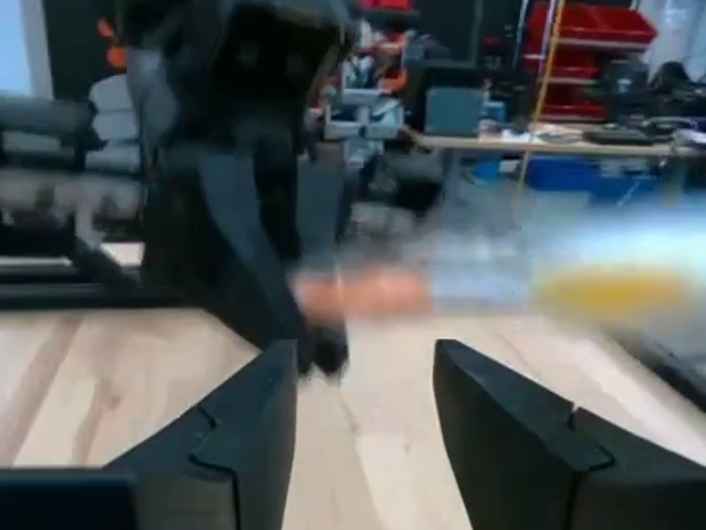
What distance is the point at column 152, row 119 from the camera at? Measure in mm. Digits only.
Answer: 209
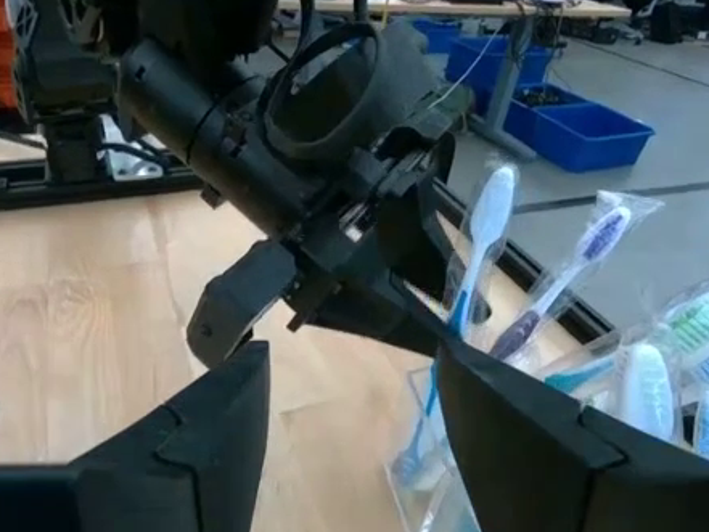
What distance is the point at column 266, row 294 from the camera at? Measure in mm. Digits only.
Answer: 177
